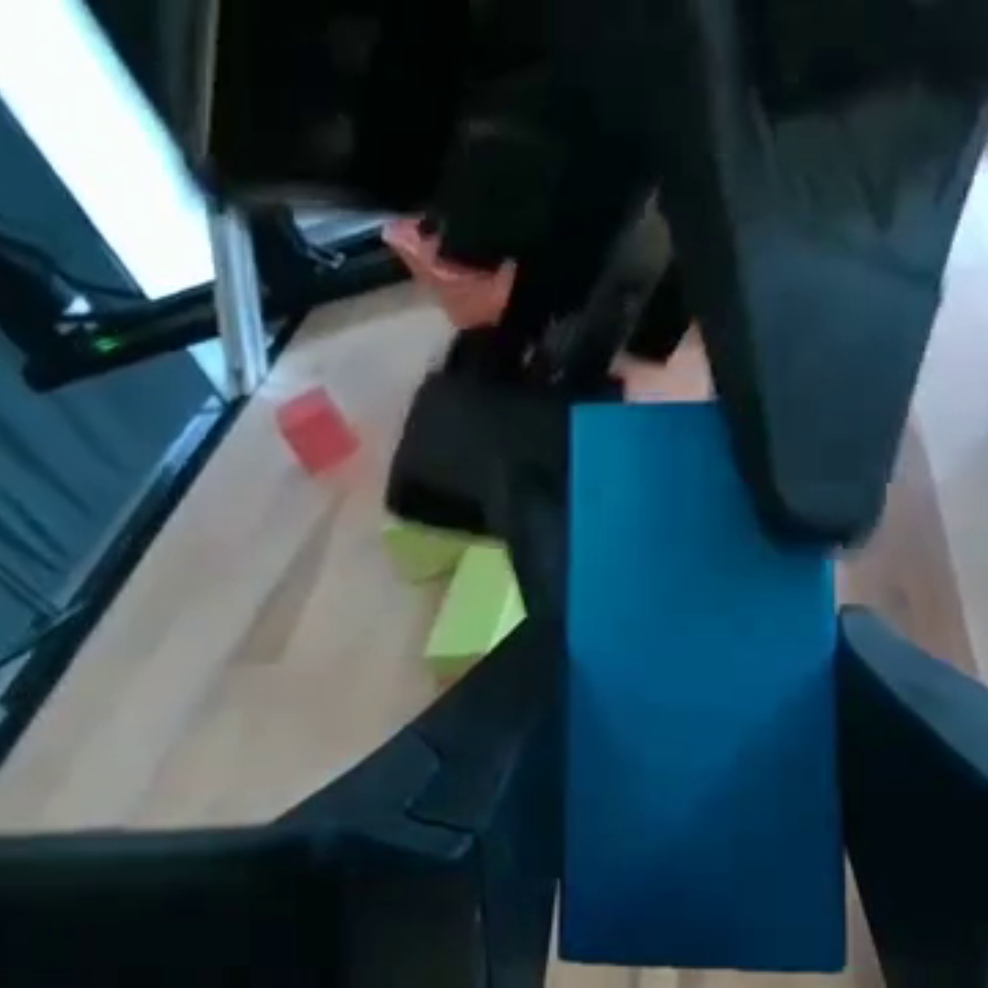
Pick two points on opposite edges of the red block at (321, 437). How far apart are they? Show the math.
True size ≈ 3.9 cm
Edges: (296, 400), (337, 461)
Apparent size = √((337 - 296)² + (461 - 400)²) = 73 px
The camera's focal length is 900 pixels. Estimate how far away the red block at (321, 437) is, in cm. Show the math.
Distance = focal length × true size / apparent size = 900 × 3.9 / 73 = 48.1 cm
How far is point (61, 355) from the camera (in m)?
0.731
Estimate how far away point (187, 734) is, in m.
0.359
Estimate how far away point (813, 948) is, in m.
0.088
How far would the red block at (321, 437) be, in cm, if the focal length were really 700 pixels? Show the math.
Distance = focal length × true size / apparent size = 700 × 3.9 / 73 = 37.4 cm
